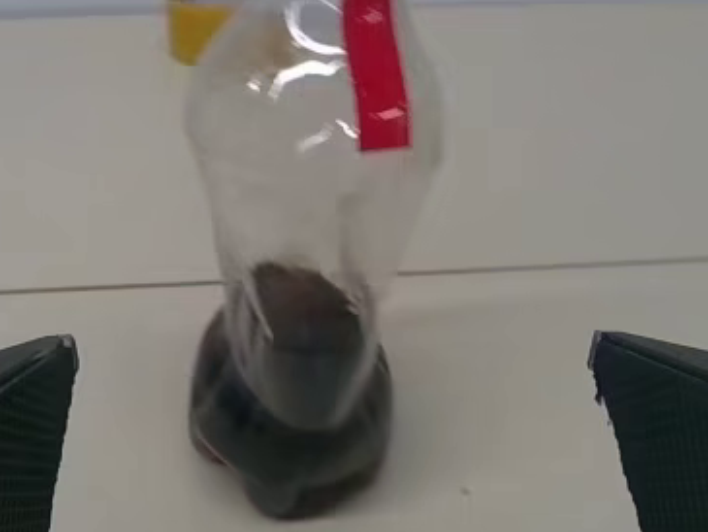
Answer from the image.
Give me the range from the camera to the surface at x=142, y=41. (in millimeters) about 540 millimeters
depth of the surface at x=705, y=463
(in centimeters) about 8.1 centimeters
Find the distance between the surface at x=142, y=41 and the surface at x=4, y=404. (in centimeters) about 51.2 centimeters
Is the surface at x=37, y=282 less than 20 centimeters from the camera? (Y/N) N
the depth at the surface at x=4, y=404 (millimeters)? about 73 millimeters
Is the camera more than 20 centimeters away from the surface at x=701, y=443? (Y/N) N
